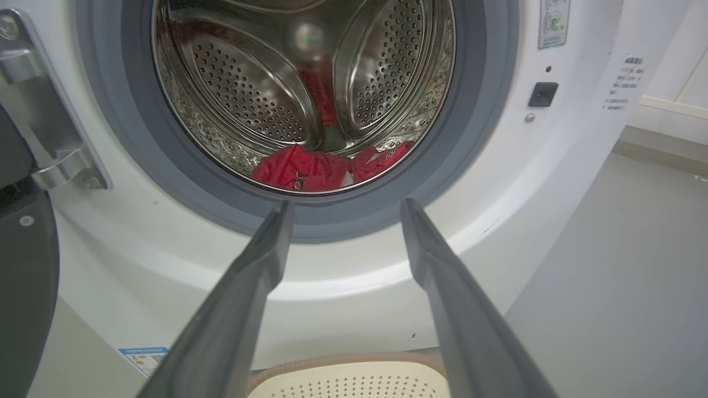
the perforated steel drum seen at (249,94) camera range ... 59.1 centimetres.
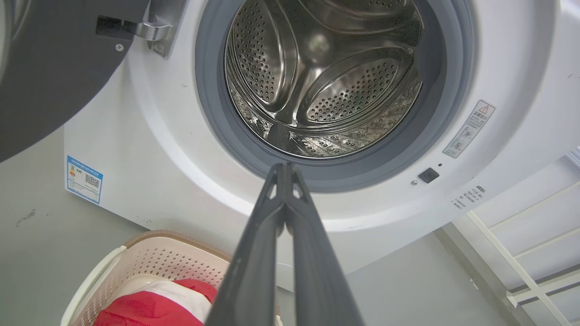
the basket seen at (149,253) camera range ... 40.4 centimetres.
